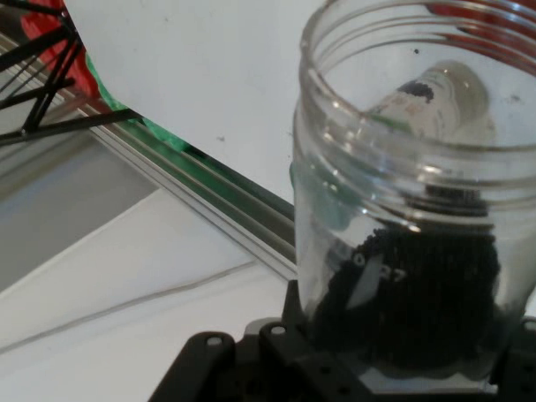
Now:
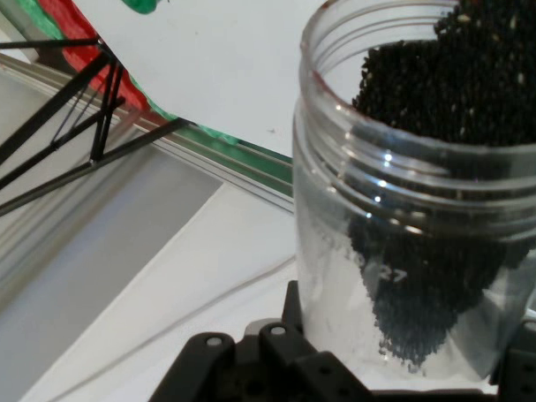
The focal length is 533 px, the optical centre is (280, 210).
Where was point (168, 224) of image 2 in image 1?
[89, 218]
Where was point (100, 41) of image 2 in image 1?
[63, 14]
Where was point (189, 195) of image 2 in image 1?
[119, 193]
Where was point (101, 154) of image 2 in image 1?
[34, 127]
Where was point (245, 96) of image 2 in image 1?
[204, 98]
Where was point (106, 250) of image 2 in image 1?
[14, 231]
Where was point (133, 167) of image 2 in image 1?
[66, 152]
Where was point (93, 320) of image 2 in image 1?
out of view
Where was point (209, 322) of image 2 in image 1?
[111, 327]
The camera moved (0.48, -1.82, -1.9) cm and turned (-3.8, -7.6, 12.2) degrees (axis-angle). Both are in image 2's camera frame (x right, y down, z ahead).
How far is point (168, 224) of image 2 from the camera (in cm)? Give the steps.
Match in image 1: (89, 218)
Lens distortion: small
Without the rotation = (89, 218) rotated by (3.8, 7.6, -12.2) degrees = (167, 215)
Shift in y = 215 - 224 = -9 px, too small to triangulate
Depth by eye: about 92.5 cm
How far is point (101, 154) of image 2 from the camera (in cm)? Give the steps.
Match in image 1: (34, 127)
Lens distortion: small
Without the rotation = (34, 127) rotated by (3.8, 7.6, -12.2) degrees = (98, 140)
Shift in y = 140 - 154 = -14 px
Pixels from centre = 140 - 210 = -70 px
Depth = (focal length * move down - pixels from centre * move ahead) / shift = (533 * (-1.82) - (-70) * (-1.9)) / (-14) = (-970.06 - 133) / (-14) = -1103.06 / (-14) = 78.8 cm
